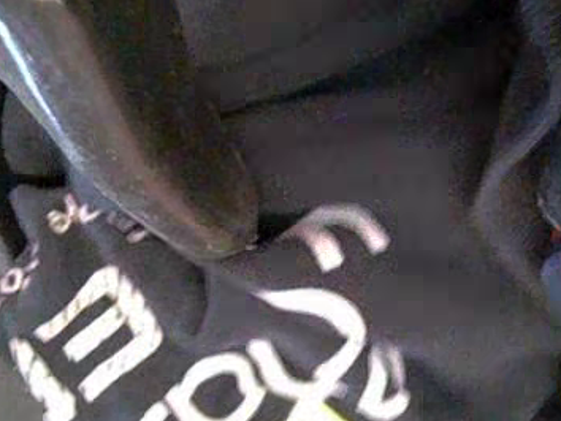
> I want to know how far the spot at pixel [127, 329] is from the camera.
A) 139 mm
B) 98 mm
A
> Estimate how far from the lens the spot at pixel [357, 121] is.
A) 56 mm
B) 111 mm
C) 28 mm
B
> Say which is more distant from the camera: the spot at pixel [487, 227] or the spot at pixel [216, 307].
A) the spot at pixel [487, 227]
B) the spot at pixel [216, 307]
B
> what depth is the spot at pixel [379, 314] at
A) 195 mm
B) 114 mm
B
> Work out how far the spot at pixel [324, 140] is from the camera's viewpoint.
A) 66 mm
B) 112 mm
B
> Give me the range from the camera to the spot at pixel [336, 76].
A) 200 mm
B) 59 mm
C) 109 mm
C
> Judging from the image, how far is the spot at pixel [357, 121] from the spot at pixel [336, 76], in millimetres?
8 mm
